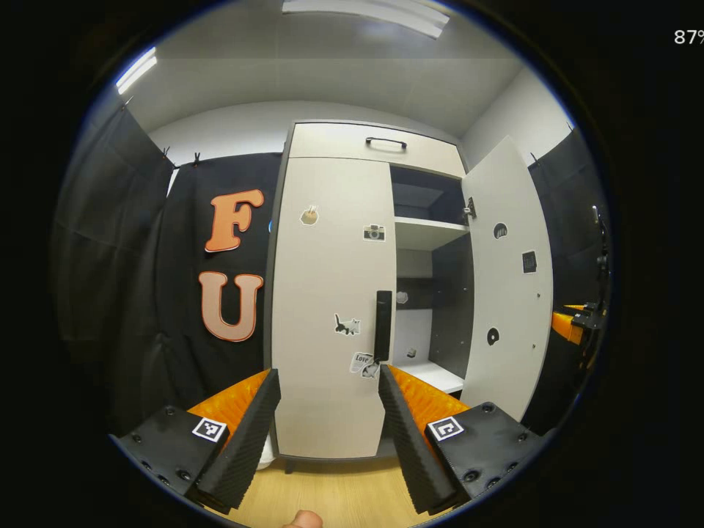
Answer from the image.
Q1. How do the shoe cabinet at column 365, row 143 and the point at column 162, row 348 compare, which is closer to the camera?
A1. That would be the shoe cabinet at column 365, row 143.

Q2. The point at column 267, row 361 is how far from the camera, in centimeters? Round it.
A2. 42 centimeters or so.

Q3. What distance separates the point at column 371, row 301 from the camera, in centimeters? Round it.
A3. About 45 centimeters from the camera.

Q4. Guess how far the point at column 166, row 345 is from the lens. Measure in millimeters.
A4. Roughly 937 millimeters from the viewpoint.

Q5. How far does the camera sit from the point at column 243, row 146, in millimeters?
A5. 1440 millimeters, roughly.

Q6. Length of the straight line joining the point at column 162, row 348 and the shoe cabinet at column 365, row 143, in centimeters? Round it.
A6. About 151 centimeters.

